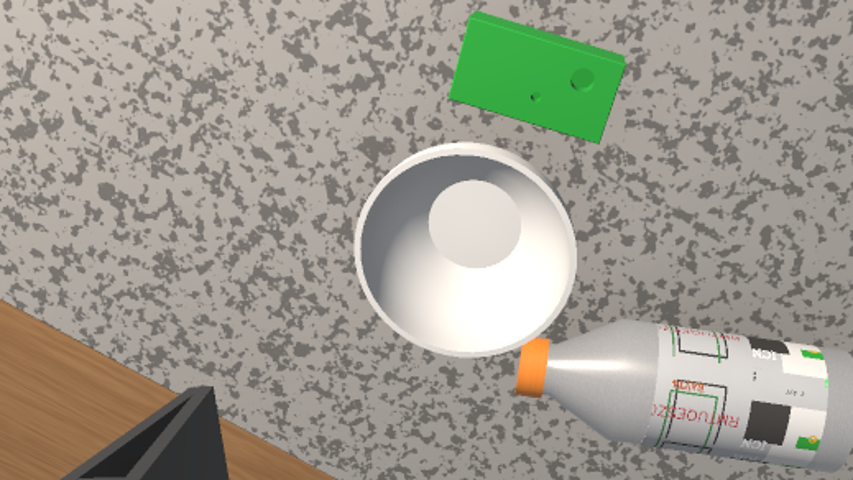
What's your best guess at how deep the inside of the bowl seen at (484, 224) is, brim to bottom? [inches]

1.8

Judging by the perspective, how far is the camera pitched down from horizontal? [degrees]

68

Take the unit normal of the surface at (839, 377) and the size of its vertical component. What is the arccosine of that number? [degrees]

60

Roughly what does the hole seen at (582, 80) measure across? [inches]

0.4

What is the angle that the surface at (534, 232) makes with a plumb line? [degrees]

51

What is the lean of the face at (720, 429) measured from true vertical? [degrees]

85

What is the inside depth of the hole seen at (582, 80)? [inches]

0.4

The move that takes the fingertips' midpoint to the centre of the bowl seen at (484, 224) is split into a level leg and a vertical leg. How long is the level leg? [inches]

3.7

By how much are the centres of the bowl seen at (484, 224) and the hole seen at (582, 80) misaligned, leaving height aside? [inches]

3.7

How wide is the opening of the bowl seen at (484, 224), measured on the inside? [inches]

3.8

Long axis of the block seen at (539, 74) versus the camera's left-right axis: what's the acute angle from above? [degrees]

14

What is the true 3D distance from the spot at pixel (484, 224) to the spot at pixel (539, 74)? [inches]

3.4

